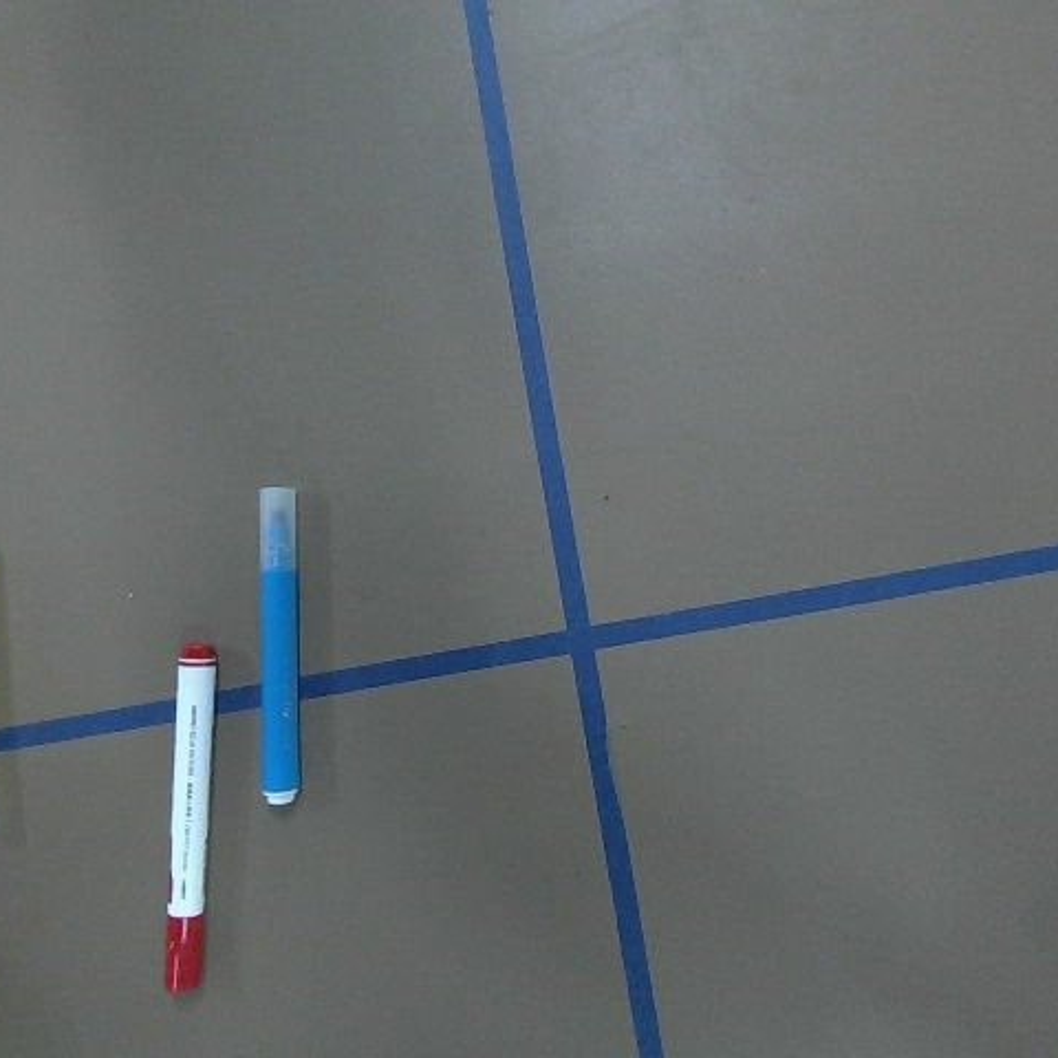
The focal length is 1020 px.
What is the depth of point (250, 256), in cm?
44.5
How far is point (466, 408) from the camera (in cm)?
43.4
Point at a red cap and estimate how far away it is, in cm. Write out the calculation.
Position in the image: (186, 931)
Edges: (185, 918), (185, 990)
Size in the image = 990 - 918 = 72 px
Actual size ≈ 3.0 cm
Depth = focal length · actual size / size in the image = 1020 · 3.0 / 72 = 42.5 cm
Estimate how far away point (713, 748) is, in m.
0.42
